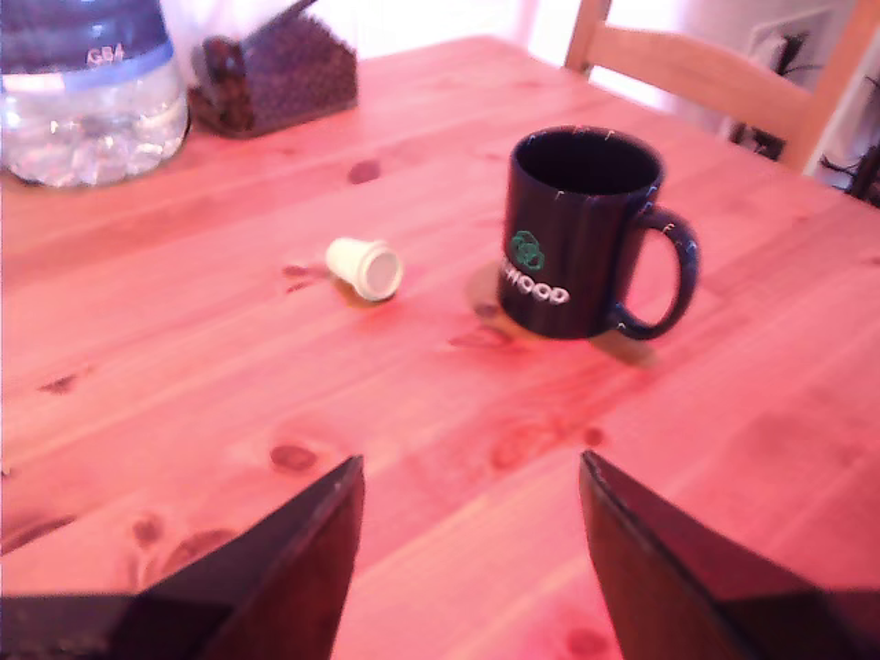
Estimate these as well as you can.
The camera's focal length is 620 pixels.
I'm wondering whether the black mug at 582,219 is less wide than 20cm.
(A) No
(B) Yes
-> (B) Yes
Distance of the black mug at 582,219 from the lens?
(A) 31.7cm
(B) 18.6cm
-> (A) 31.7cm
